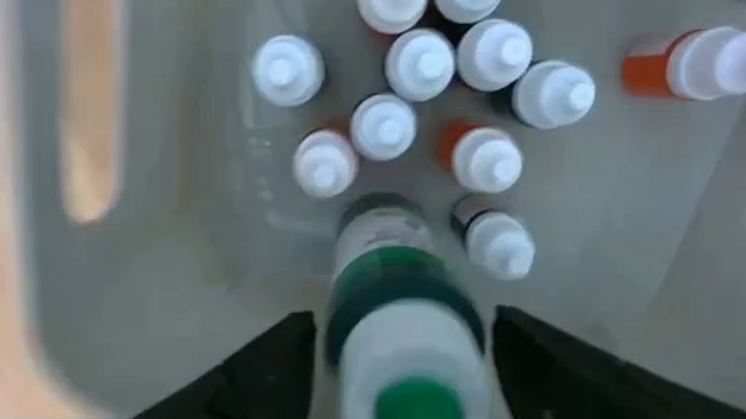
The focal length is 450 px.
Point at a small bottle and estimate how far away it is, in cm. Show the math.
Location: (710, 63)
Opposite edges: (701, 29), (709, 100)
Size in the image = √((709 - 701)² + (100 - 29)²) = 71 px
Actual size ≈ 1.9 cm
Distance from the camera = focal length · actual size / size in the image = 450 · 1.9 / 71 = 12.0 cm
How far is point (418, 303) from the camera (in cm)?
8.8
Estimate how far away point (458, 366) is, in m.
0.078
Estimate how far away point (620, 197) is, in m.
0.169
